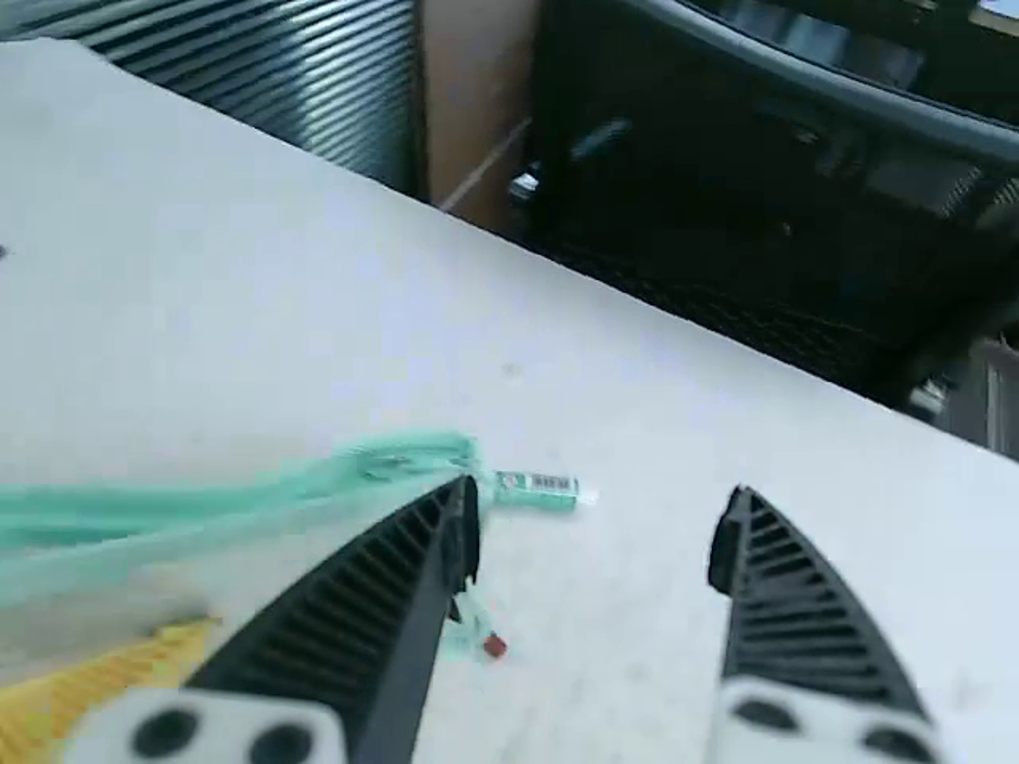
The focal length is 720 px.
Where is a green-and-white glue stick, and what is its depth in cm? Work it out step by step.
Location: (518, 489)
Edge pixels: (494, 487), (598, 495)
Size in the image = sqrt((598 - 494)^2 + (495 - 487)^2) = 104 px
Physical size: about 6.4 cm
Depth = focal length * physical size / size in the image = 720 * 6.4 / 104 = 44.3 cm
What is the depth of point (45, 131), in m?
0.577
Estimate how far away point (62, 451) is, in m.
0.394
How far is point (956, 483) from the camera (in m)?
0.477
